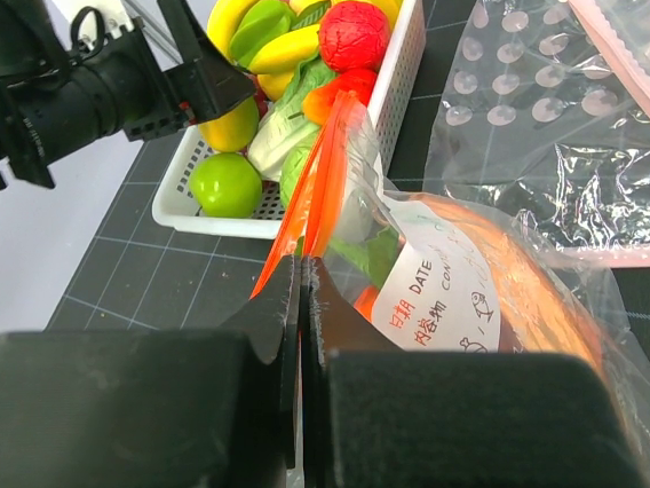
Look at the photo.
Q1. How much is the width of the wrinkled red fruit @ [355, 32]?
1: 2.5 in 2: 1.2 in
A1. 1

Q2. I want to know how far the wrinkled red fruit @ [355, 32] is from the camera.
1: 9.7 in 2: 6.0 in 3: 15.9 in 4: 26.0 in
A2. 3

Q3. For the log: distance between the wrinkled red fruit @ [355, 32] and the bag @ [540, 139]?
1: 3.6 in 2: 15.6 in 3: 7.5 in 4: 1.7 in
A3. 3

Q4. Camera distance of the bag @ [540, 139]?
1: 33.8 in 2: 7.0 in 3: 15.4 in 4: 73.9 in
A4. 3

